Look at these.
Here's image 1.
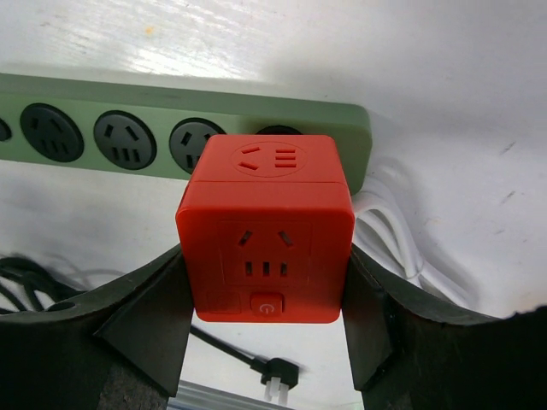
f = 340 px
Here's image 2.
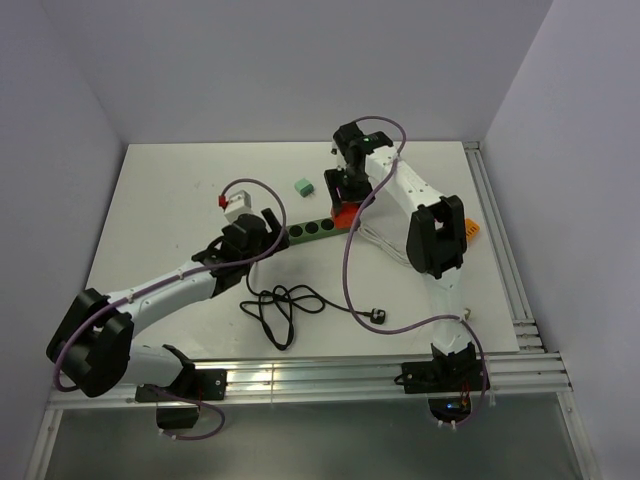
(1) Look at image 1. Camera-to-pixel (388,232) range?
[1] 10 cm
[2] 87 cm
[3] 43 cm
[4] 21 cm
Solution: 4
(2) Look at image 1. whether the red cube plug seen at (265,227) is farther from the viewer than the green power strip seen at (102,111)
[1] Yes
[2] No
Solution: 2
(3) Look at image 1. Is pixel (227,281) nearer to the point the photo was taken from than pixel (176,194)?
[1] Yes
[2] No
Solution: 1
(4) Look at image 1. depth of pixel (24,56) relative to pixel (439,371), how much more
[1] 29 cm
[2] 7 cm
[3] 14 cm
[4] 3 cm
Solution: 3
